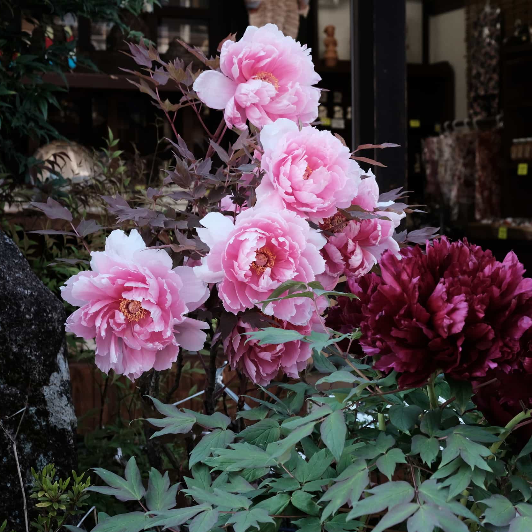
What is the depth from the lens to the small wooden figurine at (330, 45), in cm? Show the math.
Edge pixels: (331, 24), (330, 66)
True size across the view ≈ 36.6 cm
Size in pixels = √((331 − 330)² + (66 − 24)²) = 42 px
Focal length ≈ 880 px
Depth = focal length × true size ÷ size in pixels = 880 × 36.6 ÷ 42 = 766.9 cm
